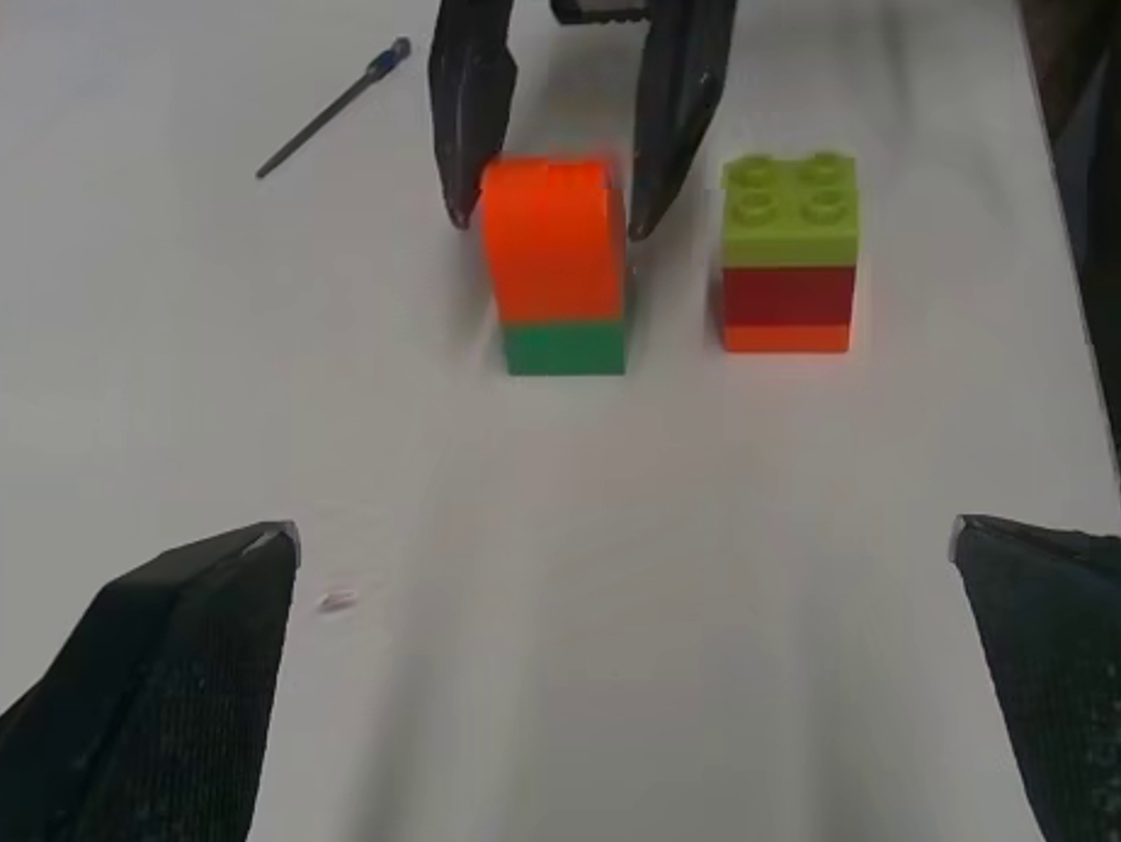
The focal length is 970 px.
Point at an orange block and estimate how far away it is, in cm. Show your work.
Position in the image: (552, 212)
Edge pixels: (550, 159), (555, 321)
Size in pixels = sqrt((555 - 550)^2 + (321 - 159)^2) = 162 px
Physical size ≈ 4.0 cm
Depth = focal length * physical size / size in pixels = 970 * 4.0 / 162 = 24.0 cm
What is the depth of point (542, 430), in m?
0.239
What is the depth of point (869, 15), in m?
0.359
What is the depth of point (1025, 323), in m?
0.239
